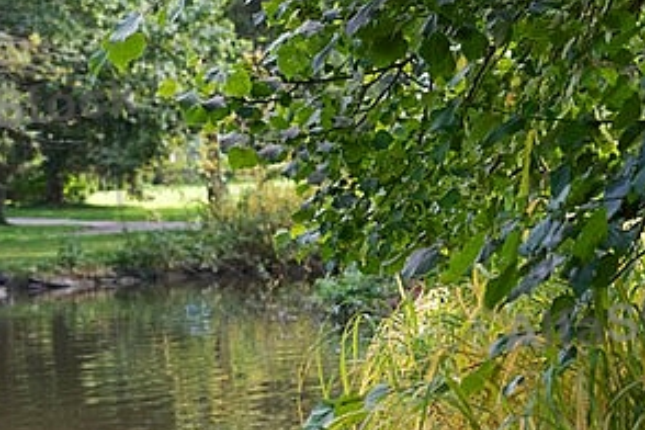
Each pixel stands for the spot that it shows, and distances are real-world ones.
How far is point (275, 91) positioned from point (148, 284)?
76.9 feet

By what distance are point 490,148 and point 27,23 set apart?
25385 millimetres

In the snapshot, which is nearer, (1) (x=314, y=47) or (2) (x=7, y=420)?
(1) (x=314, y=47)

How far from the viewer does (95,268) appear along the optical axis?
27.3 metres

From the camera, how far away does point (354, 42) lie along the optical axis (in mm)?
3262

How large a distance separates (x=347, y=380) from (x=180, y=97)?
135 cm

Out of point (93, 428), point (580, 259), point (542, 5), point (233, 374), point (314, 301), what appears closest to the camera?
point (580, 259)

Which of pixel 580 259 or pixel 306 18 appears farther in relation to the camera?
pixel 306 18

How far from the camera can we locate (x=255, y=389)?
1411 centimetres

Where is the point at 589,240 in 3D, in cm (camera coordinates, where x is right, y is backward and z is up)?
(40, -227, -4)

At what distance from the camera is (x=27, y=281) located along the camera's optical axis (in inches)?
1051

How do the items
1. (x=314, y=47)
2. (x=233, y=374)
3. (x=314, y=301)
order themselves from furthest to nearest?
(x=314, y=301) > (x=233, y=374) > (x=314, y=47)

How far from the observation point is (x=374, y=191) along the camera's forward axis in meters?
3.71

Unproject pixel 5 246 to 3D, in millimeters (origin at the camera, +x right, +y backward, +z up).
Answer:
(-6185, -29763, -621)

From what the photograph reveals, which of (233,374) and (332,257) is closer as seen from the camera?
(332,257)

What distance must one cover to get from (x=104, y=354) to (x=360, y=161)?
14161 millimetres

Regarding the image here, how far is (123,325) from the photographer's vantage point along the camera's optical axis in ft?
68.0

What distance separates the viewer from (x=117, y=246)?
2849 centimetres

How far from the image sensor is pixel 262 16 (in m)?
4.02

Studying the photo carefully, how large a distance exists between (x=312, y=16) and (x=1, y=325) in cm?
1833

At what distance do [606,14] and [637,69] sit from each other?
84 centimetres

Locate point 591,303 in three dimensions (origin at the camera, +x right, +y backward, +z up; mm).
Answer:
(556, -3162, -184)

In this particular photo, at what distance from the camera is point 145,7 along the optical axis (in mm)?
3322
